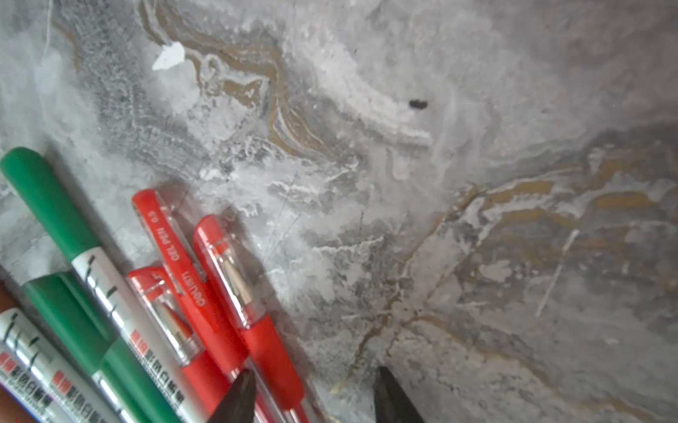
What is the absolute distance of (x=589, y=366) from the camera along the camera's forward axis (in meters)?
0.09

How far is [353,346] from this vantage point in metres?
0.10

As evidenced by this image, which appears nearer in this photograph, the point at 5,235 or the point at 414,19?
the point at 414,19

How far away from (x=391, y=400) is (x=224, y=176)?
0.08 m

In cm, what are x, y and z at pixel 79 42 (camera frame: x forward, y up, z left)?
(9.7, 5.6, 9.3)

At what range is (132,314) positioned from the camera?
100 millimetres

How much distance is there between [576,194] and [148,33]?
14.0cm

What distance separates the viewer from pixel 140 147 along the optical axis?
0.324ft

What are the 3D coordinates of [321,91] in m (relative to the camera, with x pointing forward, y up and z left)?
(0.090, 0.035, 0.006)

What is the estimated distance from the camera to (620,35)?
81 mm

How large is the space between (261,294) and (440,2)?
100 mm

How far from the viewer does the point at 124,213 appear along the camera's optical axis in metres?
0.10

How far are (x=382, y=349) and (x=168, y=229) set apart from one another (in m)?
0.08

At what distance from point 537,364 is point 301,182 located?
90mm

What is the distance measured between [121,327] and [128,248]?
27 mm

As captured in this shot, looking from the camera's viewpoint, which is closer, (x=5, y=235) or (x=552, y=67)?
(x=552, y=67)

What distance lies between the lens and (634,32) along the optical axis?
0.08 meters

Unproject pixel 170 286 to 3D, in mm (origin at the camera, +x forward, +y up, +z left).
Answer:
(98, -25, 61)

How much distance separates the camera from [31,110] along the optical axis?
0.10m

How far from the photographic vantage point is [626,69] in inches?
3.20
